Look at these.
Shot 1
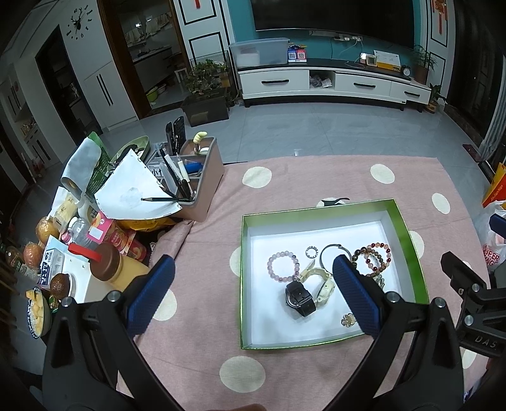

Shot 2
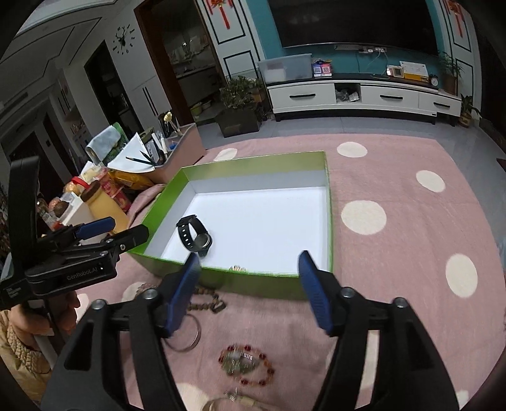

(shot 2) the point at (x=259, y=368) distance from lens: 15.5 centimetres
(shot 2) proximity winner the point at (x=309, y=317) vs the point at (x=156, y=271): The point at (x=309, y=317)
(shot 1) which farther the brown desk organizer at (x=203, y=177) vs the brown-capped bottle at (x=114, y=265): The brown desk organizer
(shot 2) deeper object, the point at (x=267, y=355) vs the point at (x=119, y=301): The point at (x=119, y=301)
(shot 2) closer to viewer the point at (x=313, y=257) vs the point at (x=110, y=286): The point at (x=313, y=257)
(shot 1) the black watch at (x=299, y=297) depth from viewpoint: 22.9 centimetres
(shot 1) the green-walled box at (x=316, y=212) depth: 31.0 centimetres
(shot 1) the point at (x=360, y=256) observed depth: 30.8 centimetres
